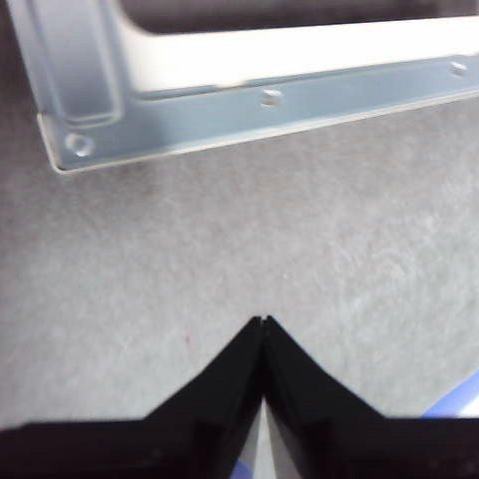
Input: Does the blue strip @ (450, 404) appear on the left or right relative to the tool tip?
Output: Right, judging by the image.
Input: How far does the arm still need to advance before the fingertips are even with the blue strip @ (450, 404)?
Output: Looks like 19.8 centimetres.
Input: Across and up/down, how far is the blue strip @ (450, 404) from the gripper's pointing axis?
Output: It's 15.4 centimetres right and 18.6 centimetres down in the gripper's frame.
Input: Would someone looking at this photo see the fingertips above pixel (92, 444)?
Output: Yes.
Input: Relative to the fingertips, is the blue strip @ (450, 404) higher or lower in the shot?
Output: The blue strip @ (450, 404) is lower in the shot.
